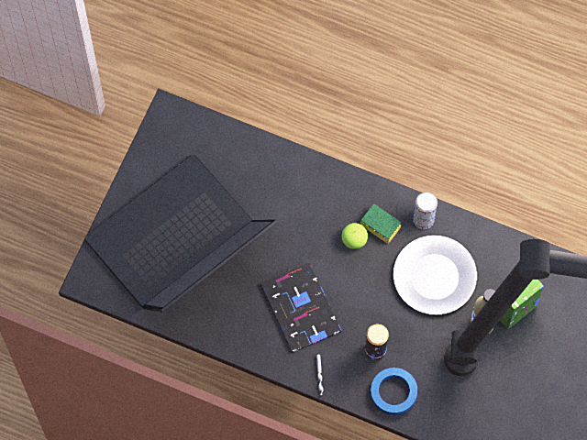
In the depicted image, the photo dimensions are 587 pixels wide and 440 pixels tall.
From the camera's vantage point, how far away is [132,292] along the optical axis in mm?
5342

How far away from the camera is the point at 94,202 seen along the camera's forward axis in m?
6.244

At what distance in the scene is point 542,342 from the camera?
531.1cm

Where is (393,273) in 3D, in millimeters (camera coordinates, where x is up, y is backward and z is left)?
(-133, -5352, -249)

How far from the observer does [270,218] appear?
5.422 metres

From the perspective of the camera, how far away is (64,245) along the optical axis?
6199 mm

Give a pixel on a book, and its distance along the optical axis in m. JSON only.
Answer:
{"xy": [301, 307], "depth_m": 5.331}

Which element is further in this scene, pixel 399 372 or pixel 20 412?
pixel 20 412

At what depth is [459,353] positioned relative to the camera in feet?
16.907

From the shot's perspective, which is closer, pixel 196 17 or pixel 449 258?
pixel 449 258

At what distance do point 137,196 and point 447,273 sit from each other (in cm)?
80.2

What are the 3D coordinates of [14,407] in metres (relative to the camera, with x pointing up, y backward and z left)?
(-0.525, -6.033, 0.781)

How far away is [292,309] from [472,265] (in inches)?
18.22

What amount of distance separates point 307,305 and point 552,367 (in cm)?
62.0

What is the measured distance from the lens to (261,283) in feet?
17.559

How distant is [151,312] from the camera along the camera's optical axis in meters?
5.338

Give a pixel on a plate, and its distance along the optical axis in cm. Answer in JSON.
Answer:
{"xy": [435, 274], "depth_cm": 536.7}

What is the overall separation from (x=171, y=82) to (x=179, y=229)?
42.02 inches

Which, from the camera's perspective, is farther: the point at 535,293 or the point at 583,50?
the point at 583,50
